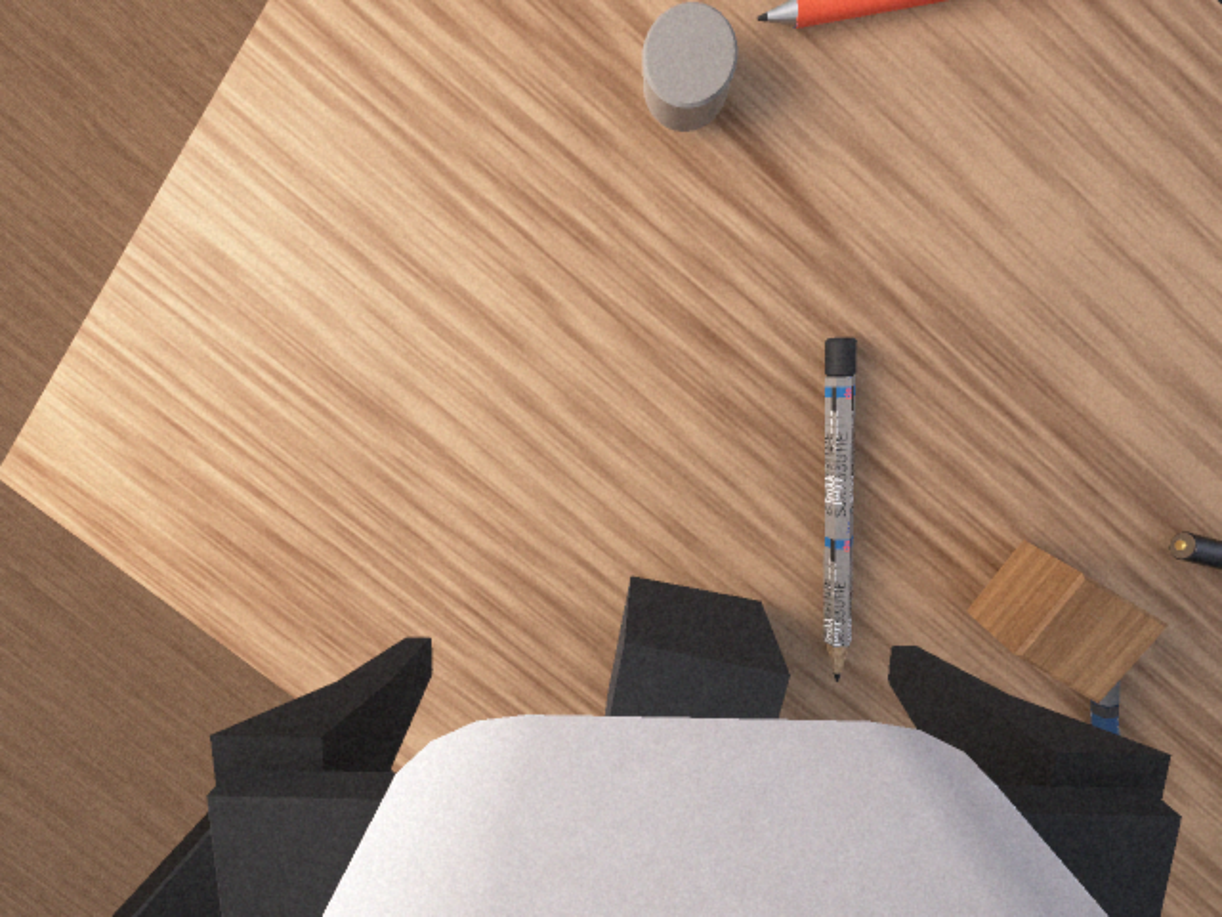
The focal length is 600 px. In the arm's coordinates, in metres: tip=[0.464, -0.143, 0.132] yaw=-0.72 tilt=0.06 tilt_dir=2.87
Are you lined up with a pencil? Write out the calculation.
Pencil: pixel (839, 495)
Spot straight below the gripper: (657, 512)
Gap right in the image ≈ 0.065 m
Gap up in the image ≈ 0.013 m
Image right, in the arm's axes = (cos(yaw), sin(yaw)) = (cos(-0.72), sin(-0.72)) = (0.752, -0.659)
Image up, in the arm's axes = (-sin(yaw), cos(yaw)) = (0.659, 0.752)
Move = gap right · image right + gap up · image up = 0.065 · (0.752, -0.659) + 0.013 · (0.659, 0.752) = (0.057, -0.033) m
New position = tip + move = (0.464, -0.143) + (0.057, -0.033) = (0.521, -0.176) m
Length of the move = √(0.057² + (-0.033)²) = 0.066 m
Lined up (within 0.02 m)? 0.066 ≥ 0.02, so no
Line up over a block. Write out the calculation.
Block: pixel (695, 656)
Spot straight below the gripper: (657, 512)
Gap right in the image ≈ 0.013 m
Gap up in the image ≈ -0.030 m
Image right, in the arm's axes = (cos(yaw), sin(yaw)) = (cos(-0.72), sin(-0.72)) = (0.752, -0.659)
Image up, in the arm's axes = (-sin(yaw), cos(yaw)) = (0.659, 0.752)
Move = gap right · image right + gap up · image up = 0.013 · (0.752, -0.659) + (-0.030) · (0.659, 0.752) = (-0.010, -0.031) m
New position = tip + move = (0.464, -0.143) + (-0.010, -0.031) = (0.454, -0.174) m
Length of the move = √((-0.010)² + (-0.031)²) = 0.033 m
Lined up before the move (within 0.02 m)? 0.033 ≥ 0.02, so no
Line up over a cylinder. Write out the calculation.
Cylinder: pixel (688, 65)
Spot straight below the gripper: (657, 512)
Gap right in the image ≈ 0.004 m
Gap up in the image ≈ 0.147 m
Image right, in the arm's axes = (cos(yaw), sin(yaw)) = (cos(-0.72), sin(-0.72)) = (0.752, -0.659)
Image up, in the arm's axes = (-sin(yaw), cos(yaw)) = (0.659, 0.752)
Move = gap right · image right + gap up · image up = 0.004 · (0.752, -0.659) + 0.147 · (0.659, 0.752) = (0.100, 0.108) m
New position = tip + move = (0.464, -0.143) + (0.100, 0.108) = (0.564, -0.035) m
Length of the move = √(0.100² + 0.108²) = 0.147 m
Lined up before the move (within 0.02 m)? 0.147 ≥ 0.02, so no
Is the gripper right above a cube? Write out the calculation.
Cube: pixel (1064, 621)
Spot straight below the gripper: (657, 512)
Gap right in the image ≈ 0.133 m
Gap up in the image ≈ -0.021 m
Image right, in the arm's axes = (cos(yaw), sin(yaw)) = (cos(-0.72), sin(-0.72)) = (0.752, -0.659)
Image up, in the arm's axes = (-sin(yaw), cos(yaw)) = (0.659, 0.752)
Move = gap right · image right + gap up · image up = 0.133 · (0.752, -0.659) + (-0.021) · (0.659, 0.752) = (0.086, -0.103) m
New position = tip + move = (0.464, -0.143) + (0.086, -0.103) = (0.550, -0.246) m
Length of the move = √(0.086² + (-0.103)²) = 0.134 m
Lined up (within 0.02 m)? 0.134 ≥ 0.02, so no
